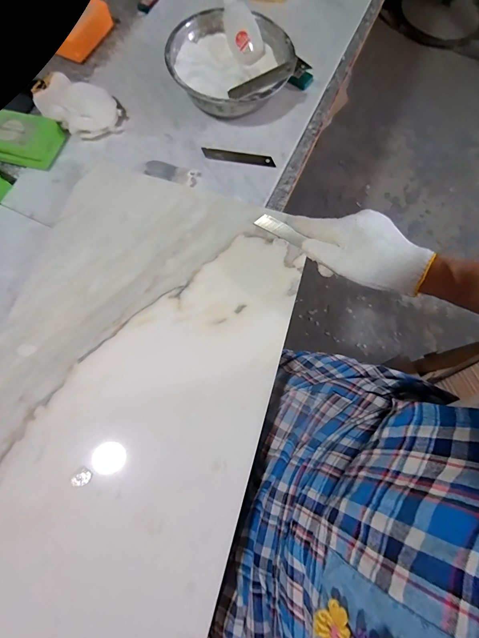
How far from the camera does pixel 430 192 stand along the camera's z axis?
1.395 m

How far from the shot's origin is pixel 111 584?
0.986 ft

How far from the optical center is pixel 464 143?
1.439 m

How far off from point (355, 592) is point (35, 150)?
0.533 m

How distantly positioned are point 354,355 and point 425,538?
1.120 m

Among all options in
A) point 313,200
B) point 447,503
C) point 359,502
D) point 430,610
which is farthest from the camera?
point 313,200

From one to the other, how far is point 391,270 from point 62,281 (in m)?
0.365

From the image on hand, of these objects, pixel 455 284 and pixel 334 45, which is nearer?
pixel 455 284

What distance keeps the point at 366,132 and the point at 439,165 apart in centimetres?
36.4

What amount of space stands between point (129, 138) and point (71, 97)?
3.36 inches

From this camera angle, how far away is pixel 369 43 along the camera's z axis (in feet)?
4.939

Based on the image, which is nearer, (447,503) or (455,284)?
(447,503)

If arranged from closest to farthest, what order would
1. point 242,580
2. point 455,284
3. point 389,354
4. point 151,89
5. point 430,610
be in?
point 430,610 → point 455,284 → point 242,580 → point 151,89 → point 389,354

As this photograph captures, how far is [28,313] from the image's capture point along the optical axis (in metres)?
0.362

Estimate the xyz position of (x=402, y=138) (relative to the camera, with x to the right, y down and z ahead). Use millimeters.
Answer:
(766, -851, 1492)

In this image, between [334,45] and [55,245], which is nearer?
[55,245]

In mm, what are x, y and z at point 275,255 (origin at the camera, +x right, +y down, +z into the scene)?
(43, -77, 385)

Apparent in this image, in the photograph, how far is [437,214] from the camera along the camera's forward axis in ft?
4.523

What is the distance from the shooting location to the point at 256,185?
1.386ft

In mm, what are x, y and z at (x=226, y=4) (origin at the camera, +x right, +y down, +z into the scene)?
(-17, -422, 425)

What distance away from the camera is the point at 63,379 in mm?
340

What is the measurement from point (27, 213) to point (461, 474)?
1.635 feet

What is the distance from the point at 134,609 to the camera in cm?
29.4
